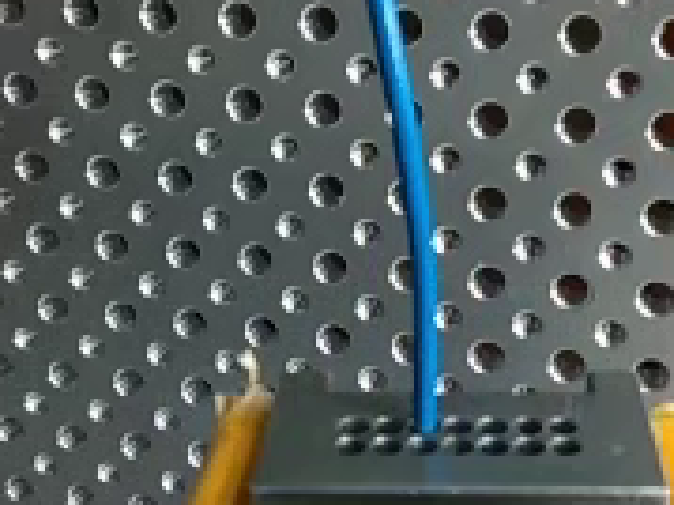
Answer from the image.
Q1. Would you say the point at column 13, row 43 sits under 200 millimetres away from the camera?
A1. no

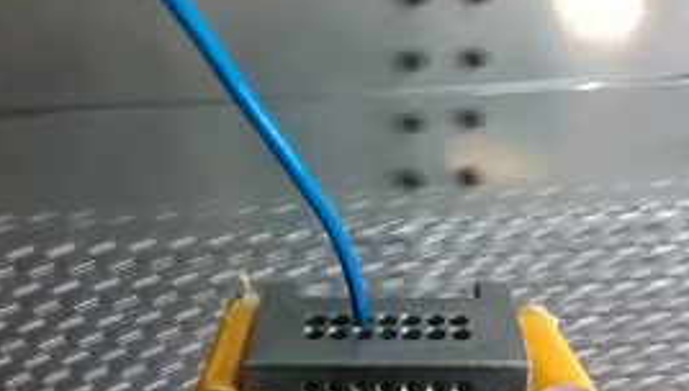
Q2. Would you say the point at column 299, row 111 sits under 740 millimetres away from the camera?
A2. yes

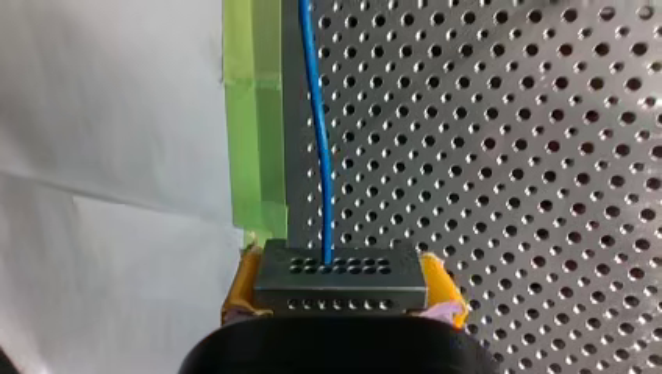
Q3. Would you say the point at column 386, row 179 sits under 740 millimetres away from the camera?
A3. yes

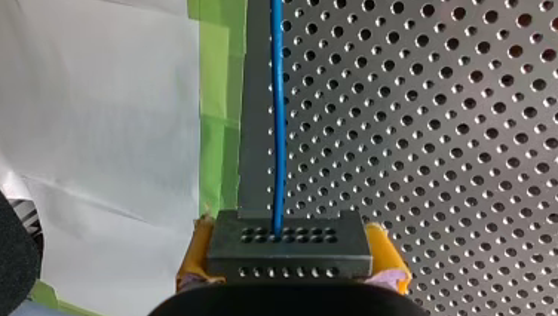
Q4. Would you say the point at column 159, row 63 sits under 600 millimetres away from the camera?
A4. yes

